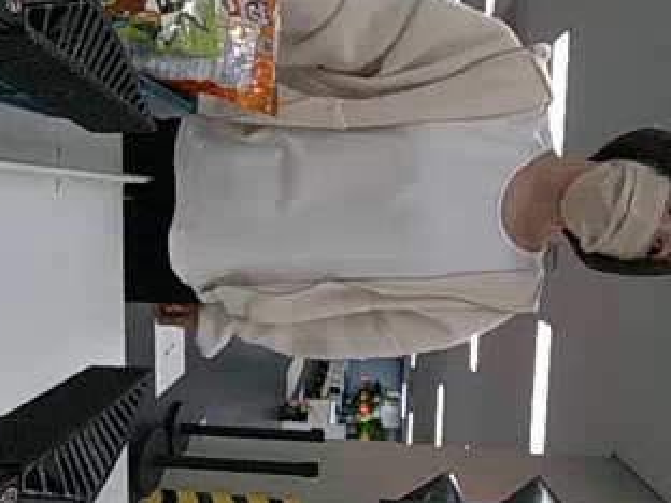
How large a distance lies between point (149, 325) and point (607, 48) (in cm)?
341.9

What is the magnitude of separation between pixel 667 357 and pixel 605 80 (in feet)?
6.172

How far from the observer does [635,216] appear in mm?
635

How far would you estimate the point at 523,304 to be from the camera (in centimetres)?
77.2

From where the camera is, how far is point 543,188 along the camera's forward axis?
27.49 inches

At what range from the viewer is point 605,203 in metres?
0.641

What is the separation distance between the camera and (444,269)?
0.721 metres

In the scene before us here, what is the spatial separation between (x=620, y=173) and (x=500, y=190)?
15.5 cm

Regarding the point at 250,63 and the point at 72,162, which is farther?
the point at 72,162

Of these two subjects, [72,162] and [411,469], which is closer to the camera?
[72,162]

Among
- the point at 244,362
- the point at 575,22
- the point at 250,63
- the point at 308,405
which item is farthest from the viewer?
the point at 308,405

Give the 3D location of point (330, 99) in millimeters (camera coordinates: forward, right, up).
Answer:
(633, -8, 206)

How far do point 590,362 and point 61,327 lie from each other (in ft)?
11.580

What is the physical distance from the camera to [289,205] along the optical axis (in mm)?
689

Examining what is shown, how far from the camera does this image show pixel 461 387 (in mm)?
7139

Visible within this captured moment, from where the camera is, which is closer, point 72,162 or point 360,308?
point 72,162

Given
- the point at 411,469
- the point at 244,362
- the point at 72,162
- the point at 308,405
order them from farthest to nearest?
1. the point at 308,405
2. the point at 244,362
3. the point at 411,469
4. the point at 72,162

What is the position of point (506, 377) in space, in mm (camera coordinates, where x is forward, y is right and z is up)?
(5073, 1832, -1355)

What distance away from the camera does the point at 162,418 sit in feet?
8.389

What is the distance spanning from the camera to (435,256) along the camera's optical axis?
711 millimetres

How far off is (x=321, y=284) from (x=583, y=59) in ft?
12.136

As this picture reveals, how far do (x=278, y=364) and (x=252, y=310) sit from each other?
18.466ft

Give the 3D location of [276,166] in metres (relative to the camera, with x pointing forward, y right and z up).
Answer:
(0.686, -0.088, 0.125)
